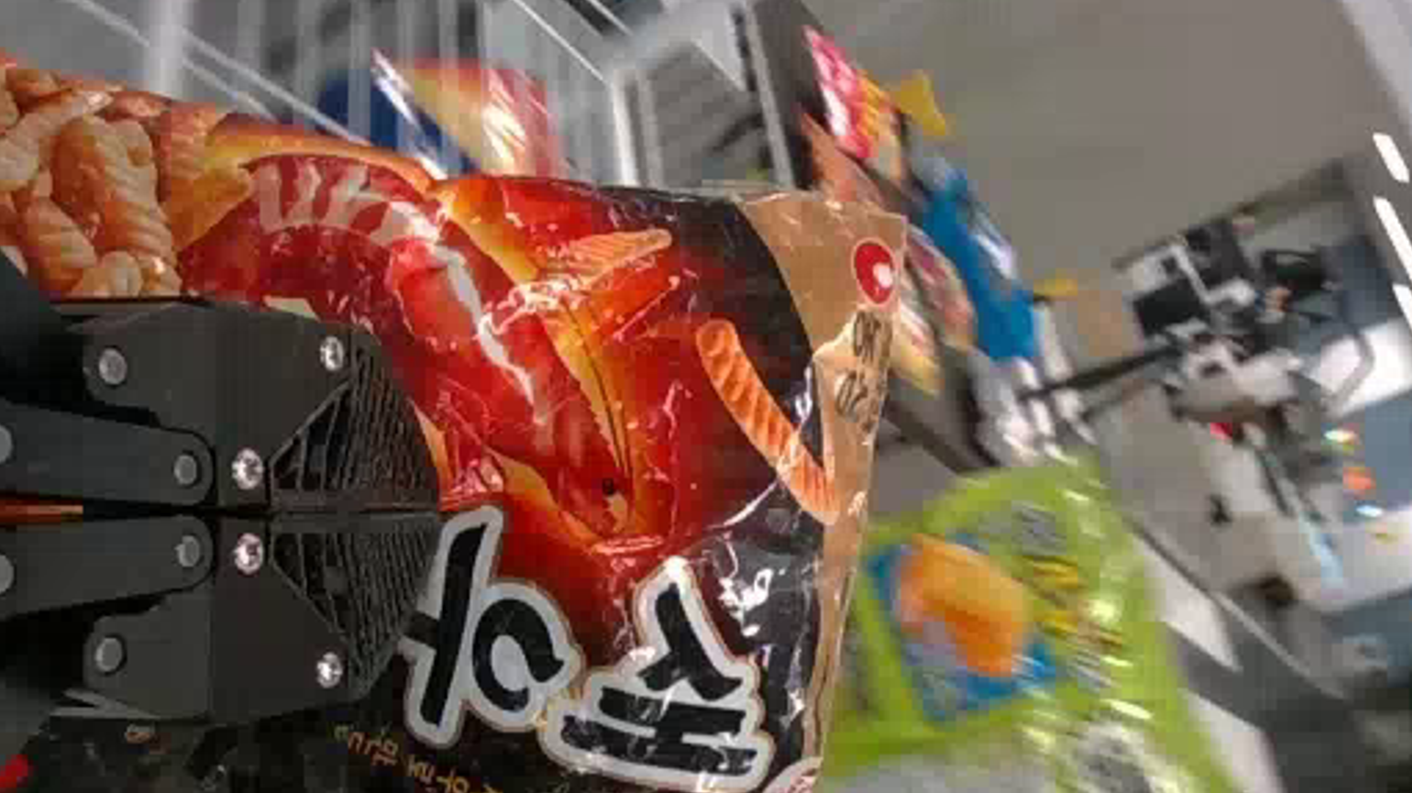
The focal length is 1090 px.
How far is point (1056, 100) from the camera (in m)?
2.122
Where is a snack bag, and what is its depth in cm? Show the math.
Location: (1015, 683)
Endpoints: (825, 792), (1170, 657)
Span in the image = √((1170 - 825)² + (792 - 657)²) = 370 px
Physical span ≈ 13.0 cm
Distance from the camera = focal length · physical span / span in the image = 1090 · 13.0 / 370 = 38.3 cm
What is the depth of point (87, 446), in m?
0.101
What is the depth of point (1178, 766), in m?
0.362
